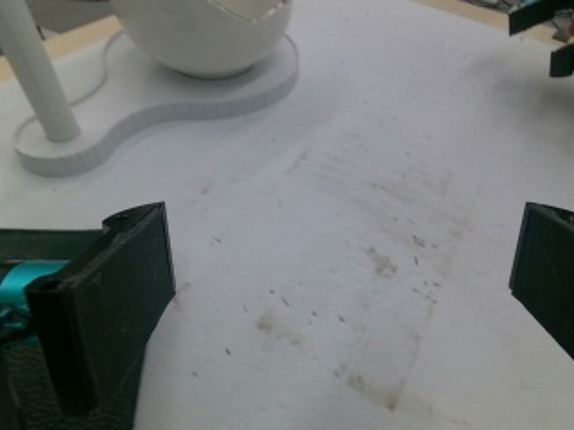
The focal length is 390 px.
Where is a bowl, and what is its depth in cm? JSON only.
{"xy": [203, 34], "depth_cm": 26.3}
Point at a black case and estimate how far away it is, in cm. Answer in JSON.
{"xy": [33, 386], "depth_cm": 14.5}
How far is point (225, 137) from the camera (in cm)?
28.9
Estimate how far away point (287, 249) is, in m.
0.23
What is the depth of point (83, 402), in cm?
6.7
